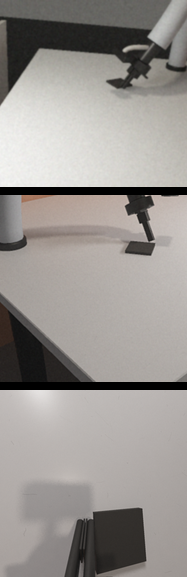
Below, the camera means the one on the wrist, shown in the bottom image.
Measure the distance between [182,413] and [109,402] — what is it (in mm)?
151

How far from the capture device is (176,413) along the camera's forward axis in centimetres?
18.1

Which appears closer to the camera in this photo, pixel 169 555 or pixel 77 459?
pixel 77 459

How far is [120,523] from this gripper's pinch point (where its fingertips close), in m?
0.045

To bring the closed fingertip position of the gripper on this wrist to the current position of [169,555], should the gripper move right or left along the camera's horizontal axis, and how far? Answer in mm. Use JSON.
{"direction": "right", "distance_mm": 123}

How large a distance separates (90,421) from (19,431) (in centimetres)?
8.7

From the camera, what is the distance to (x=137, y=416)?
15.6 cm

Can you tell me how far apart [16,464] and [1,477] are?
0.019 meters

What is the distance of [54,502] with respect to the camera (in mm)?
113

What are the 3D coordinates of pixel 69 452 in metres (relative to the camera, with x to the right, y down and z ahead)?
(-0.029, -0.039, 0.123)

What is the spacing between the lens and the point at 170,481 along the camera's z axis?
16.2cm

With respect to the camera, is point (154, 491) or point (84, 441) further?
point (154, 491)

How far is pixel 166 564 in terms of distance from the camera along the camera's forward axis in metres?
0.145

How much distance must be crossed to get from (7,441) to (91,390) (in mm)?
129

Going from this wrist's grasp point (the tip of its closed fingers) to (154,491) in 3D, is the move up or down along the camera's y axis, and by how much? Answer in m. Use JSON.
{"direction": "up", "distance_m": 0.033}

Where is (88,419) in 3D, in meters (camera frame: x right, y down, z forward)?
(-0.007, -0.086, 0.133)

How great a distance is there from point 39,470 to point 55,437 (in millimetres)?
45

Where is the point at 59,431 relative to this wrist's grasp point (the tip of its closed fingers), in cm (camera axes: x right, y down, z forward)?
(-3.3, -11.1, 1.0)

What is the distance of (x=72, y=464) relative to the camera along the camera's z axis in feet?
0.401

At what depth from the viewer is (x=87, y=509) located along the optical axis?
0.400 ft

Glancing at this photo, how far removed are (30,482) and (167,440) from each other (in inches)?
8.53

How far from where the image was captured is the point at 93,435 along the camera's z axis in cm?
13.3

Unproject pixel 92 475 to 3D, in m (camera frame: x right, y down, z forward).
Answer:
(-0.002, -0.010, 0.128)

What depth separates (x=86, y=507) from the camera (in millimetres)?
122
